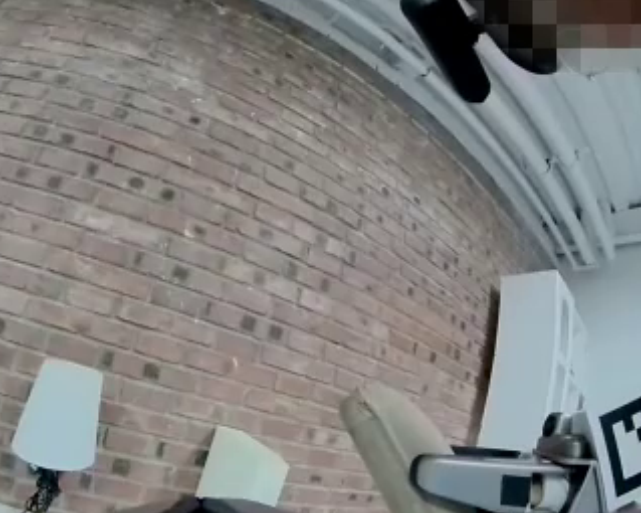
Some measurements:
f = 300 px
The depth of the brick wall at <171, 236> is 0.677 metres.
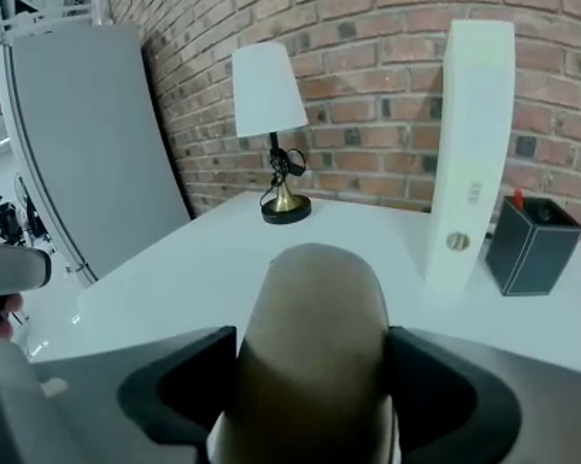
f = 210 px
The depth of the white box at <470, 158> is 0.168 metres.
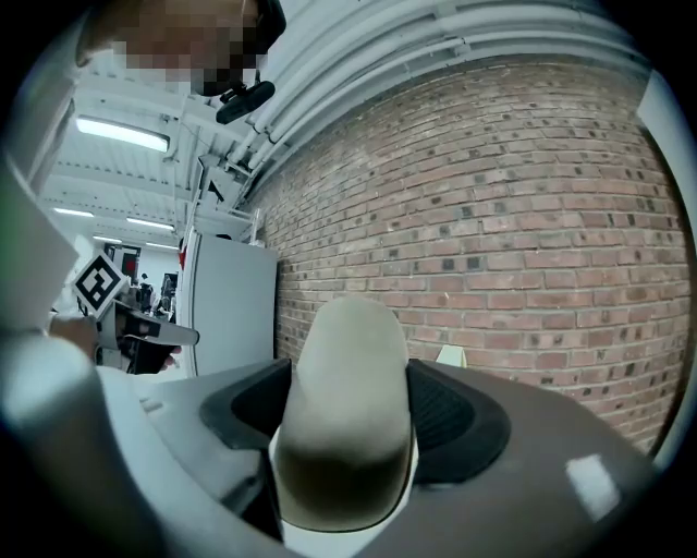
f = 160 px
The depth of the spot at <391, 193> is 0.667 metres.
